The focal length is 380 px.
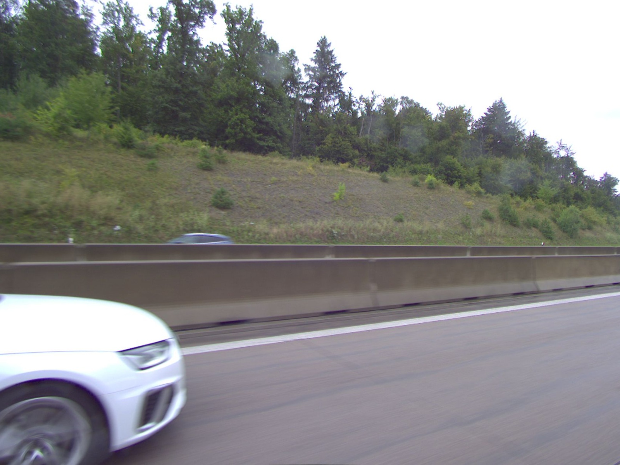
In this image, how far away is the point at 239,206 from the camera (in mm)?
34002

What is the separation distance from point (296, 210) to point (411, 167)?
48115mm

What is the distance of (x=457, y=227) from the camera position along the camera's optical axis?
4736cm

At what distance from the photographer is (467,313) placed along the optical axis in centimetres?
748

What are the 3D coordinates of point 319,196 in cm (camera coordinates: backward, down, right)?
(-4096, -368, 103)

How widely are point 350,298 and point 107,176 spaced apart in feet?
97.5

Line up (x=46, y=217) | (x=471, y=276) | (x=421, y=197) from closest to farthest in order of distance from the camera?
(x=471, y=276) → (x=46, y=217) → (x=421, y=197)

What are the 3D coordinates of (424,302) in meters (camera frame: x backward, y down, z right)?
(-8.47, 1.51, 2.57)

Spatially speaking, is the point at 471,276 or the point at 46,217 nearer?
the point at 471,276

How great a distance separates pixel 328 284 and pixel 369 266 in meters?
1.12

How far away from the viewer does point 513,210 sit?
56778 mm

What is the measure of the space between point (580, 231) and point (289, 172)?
188 feet

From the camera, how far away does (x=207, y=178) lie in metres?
36.1

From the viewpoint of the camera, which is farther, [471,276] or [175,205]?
[175,205]

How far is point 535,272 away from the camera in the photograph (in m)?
11.1

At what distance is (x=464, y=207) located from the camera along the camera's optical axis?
5418 cm

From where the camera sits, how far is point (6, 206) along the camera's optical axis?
79.7 ft

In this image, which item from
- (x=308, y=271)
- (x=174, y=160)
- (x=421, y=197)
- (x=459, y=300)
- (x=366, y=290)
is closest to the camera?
(x=308, y=271)

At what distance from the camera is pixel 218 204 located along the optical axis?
32687 mm

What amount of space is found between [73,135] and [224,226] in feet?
56.1

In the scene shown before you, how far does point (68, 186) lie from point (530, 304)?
1199 inches

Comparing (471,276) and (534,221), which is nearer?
(471,276)

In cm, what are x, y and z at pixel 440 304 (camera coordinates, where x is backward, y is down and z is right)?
(-854, 156, 293)
